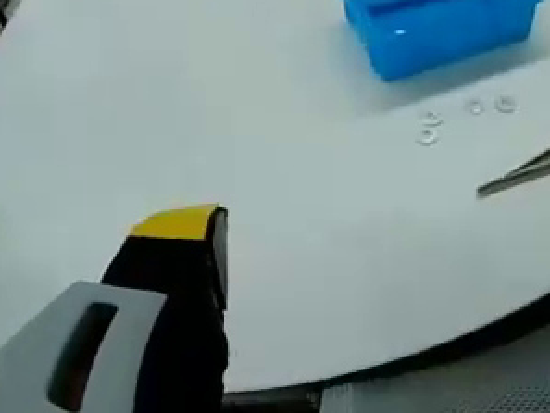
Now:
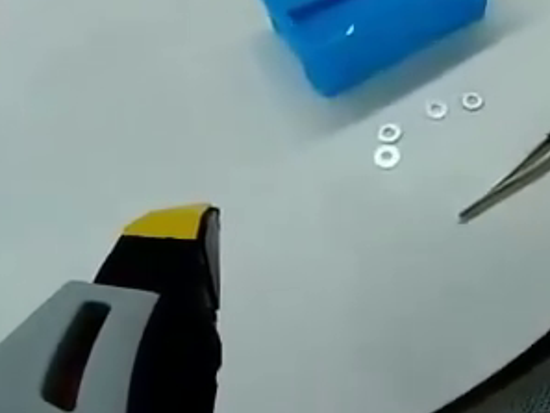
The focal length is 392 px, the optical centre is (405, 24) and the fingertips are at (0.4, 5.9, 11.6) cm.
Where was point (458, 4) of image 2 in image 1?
[506, 24]
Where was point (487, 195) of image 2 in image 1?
[504, 178]
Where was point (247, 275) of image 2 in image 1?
[285, 215]
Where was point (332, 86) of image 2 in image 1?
[390, 74]
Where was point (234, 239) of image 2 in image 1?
[282, 186]
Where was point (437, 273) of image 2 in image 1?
[452, 235]
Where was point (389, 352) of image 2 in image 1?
[398, 296]
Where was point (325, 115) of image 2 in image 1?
[379, 96]
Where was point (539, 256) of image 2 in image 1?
[540, 233]
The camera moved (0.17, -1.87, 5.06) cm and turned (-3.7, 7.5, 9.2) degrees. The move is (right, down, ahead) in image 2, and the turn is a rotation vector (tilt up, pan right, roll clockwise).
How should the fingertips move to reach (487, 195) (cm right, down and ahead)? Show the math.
Match in image 1: (504, 178)
Lens distortion: significant, but it mostly cancels in the depth
With the camera's turn undone = (504, 178) rotated by (3.7, -7.5, -9.2) degrees = (470, 133)
Shift in y = 133 - 195 = -62 px
Pixels from centre = 133 - 24 = 109 px
Depth = (focal length * move down - pixels from centre * move ahead) / shift = (392 * (-1.87) - 109 * 5.06) / (-62) = (-733.04 - 551.54) / (-62) = -1284.58 / (-62) = 20.7 cm
Right of the camera: about 4.7 cm
Down from the camera: about 9.8 cm
Offset = (right, down, depth) - fingertips = (4.7, 9.8, 20.7) - (0.4, 5.9, 11.6) = (4.3, 3.9, 9.1) cm
Would the fingertips close on that exact spot? no
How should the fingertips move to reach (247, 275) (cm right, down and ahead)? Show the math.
Match in image 1: (285, 215)
Lens distortion: too large to triangulate
Depth by eye: about 17.4 cm
Right of the camera: about -8.9 cm
Down from the camera: about 14.0 cm
Offset = (right, down, depth) - fingertips = (-8.9, 14.0, 17.4) - (0.4, 5.9, 11.6) = (-9.3, 8.1, 5.8) cm
Would the fingertips close on that exact spot? no
